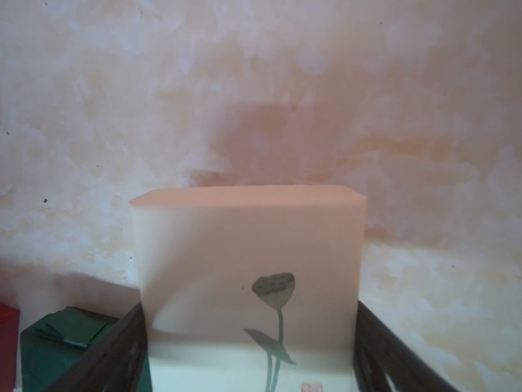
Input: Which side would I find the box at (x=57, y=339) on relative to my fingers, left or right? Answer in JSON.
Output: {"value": "left"}
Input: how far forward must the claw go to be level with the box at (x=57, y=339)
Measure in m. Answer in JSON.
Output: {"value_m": 0.022}
